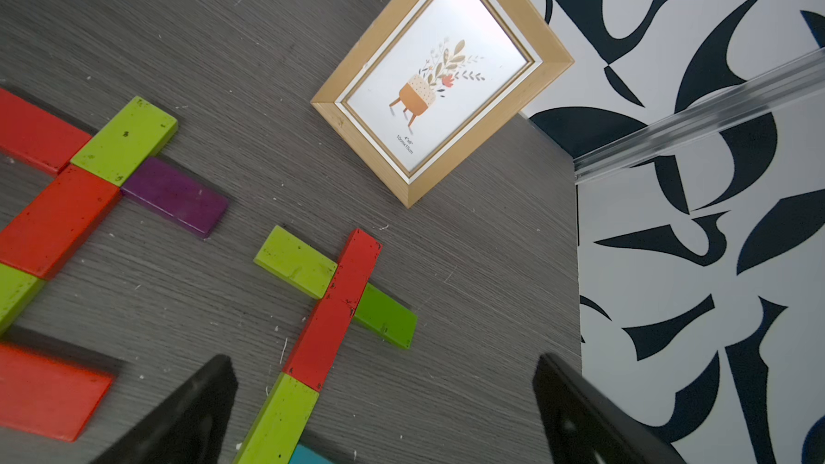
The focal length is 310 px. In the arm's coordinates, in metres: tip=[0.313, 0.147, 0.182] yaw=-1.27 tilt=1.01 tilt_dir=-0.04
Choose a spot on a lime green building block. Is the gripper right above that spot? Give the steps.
Lime green building block: pixel (272, 436)
Spot straight below the gripper: (284, 360)
Offset right in the picture: about -0.001 m
Offset up in the picture: about -0.041 m
Picture right, in the arm's axes = (cos(yaw), sin(yaw)) = (cos(-1.27), sin(-1.27)) = (0.296, -0.955)
Picture up, in the arm's axes = (-sin(yaw), cos(yaw)) = (0.955, 0.296)
Move = offset right * picture right + offset up * picture up = -0.001 * (0.296, -0.955) + (-0.041) * (0.955, 0.296) = (-0.039, -0.011) m
Target = tip + move = (0.313, 0.147) + (-0.039, -0.011) = (0.274, 0.136) m
Distance to move = sqrt((-0.039)^2 + (-0.011)^2) = 0.041 m
Lined up (within 0.02 m)? 0.041 >= 0.02, so no
